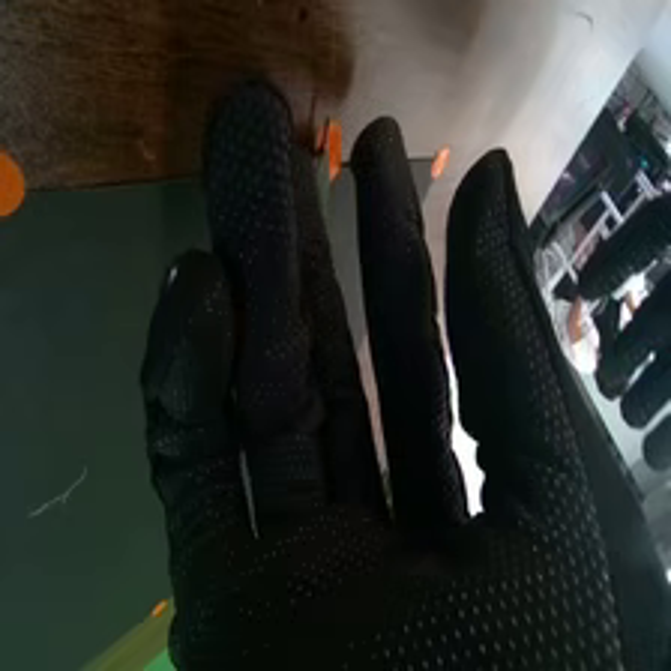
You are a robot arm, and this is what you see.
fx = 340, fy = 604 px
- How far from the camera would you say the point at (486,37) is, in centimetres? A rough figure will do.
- 17 cm
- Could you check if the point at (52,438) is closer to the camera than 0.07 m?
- no
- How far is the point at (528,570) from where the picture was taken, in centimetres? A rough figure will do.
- 6 cm
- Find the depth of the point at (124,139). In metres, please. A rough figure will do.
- 0.10 m
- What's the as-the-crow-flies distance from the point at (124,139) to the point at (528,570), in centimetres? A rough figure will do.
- 12 cm
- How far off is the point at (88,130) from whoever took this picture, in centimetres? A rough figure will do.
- 9 cm
